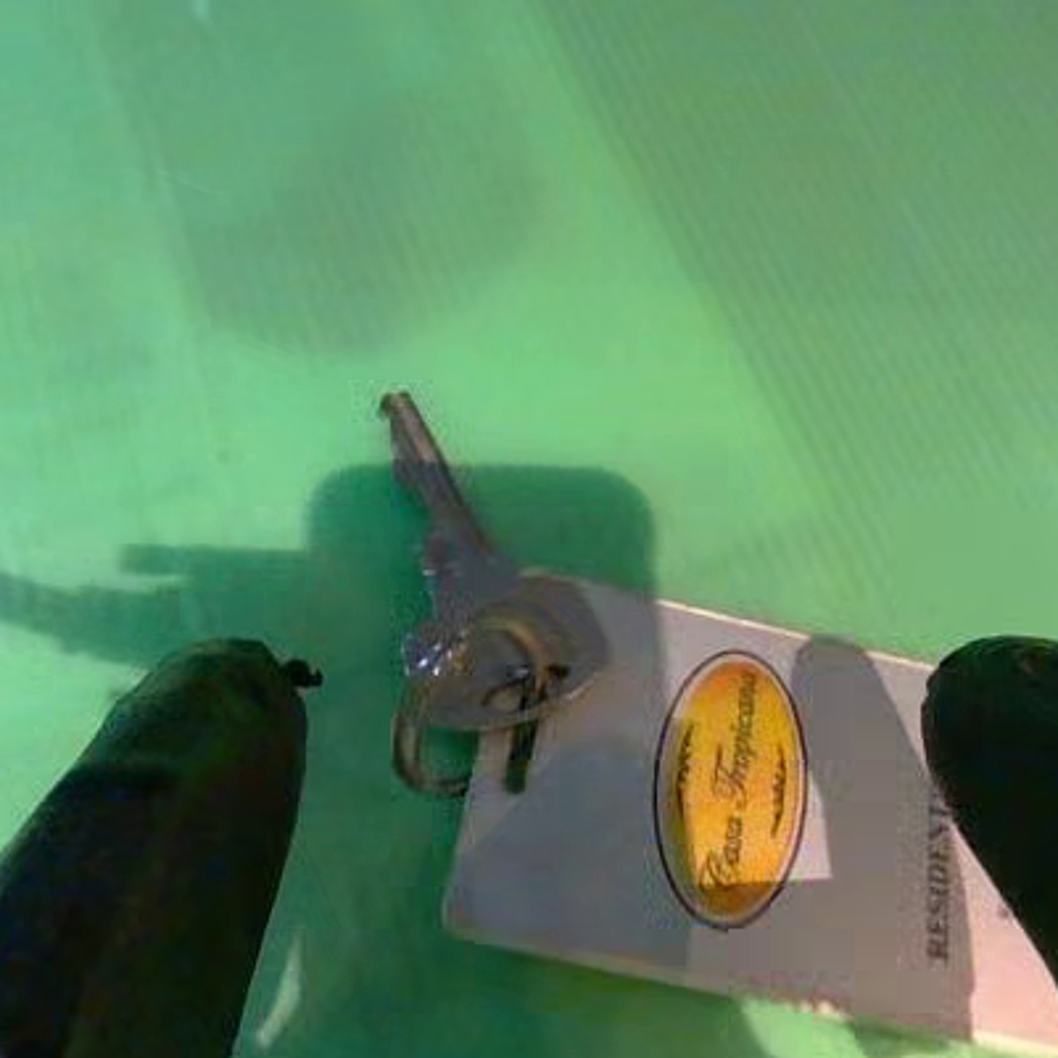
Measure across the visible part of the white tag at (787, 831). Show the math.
Real size ≈ 4.5 cm
Opposite edges: (755, 992), (827, 640)
Apparent size = √((827 - 755)² + (992 - 640)²) = 359 px
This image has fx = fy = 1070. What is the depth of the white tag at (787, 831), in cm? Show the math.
Depth = focal length × real size / apparent size = 1070 × 4.5 / 359 = 13.4 cm
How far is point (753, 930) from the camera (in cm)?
12.0
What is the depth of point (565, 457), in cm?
14.4
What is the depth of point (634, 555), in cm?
14.0
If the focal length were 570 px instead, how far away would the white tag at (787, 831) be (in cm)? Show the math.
Depth = focal length × real size / apparent size = 570 × 4.5 / 359 = 7.1 cm
